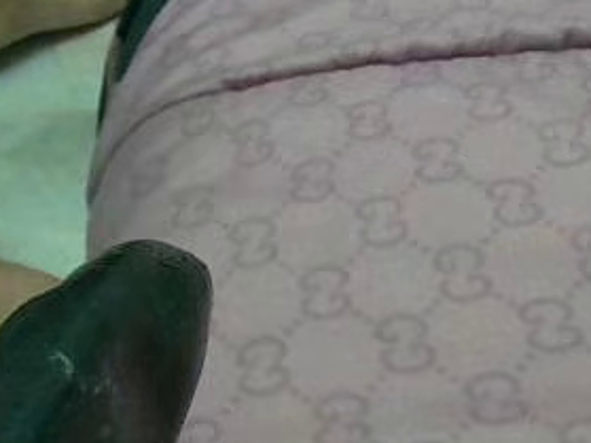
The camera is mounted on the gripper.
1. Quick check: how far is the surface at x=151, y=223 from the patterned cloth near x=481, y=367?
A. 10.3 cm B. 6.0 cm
A.
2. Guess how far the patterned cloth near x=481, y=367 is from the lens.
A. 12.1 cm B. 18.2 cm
B.
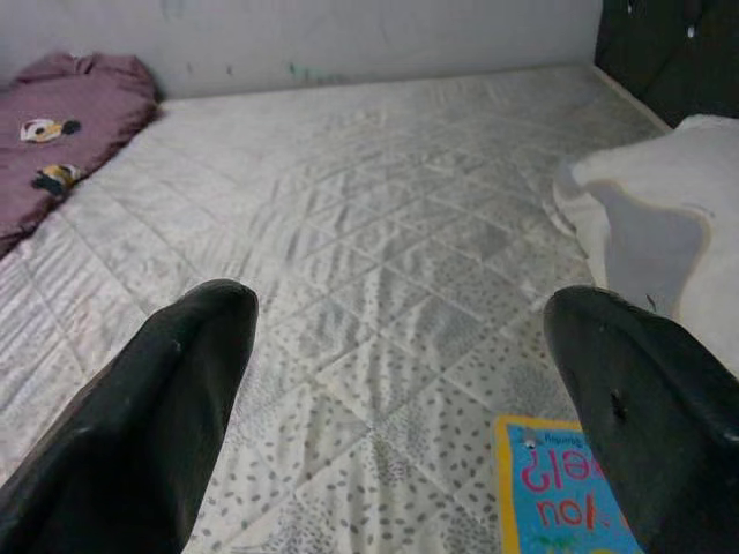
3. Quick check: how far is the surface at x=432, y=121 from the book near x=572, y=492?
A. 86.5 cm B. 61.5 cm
A.
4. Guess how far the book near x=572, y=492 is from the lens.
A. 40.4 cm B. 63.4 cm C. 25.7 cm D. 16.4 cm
A.
